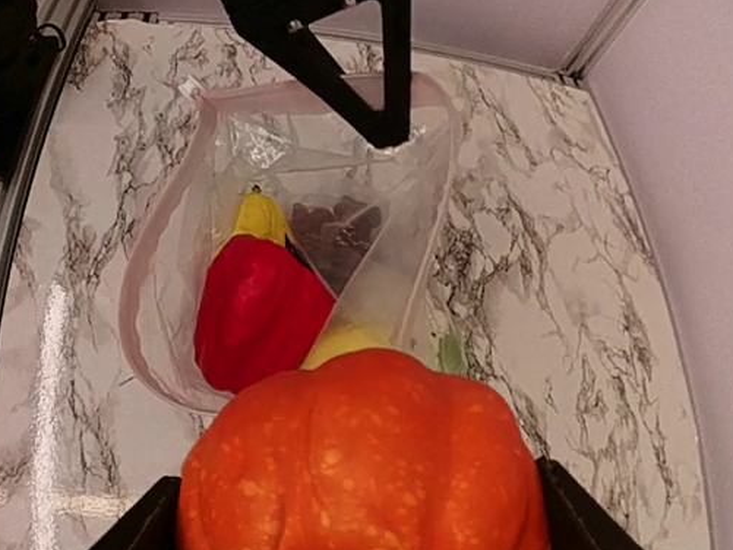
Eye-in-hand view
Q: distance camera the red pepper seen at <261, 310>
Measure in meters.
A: 0.258 meters
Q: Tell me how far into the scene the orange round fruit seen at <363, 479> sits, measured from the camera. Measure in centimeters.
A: 7.2 centimeters
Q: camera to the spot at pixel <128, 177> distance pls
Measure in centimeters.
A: 42.3 centimeters
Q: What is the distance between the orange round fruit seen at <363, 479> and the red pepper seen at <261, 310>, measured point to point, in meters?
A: 0.195 meters
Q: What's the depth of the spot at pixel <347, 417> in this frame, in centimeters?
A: 8.1 centimeters
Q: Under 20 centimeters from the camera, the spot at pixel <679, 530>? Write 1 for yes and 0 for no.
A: 0
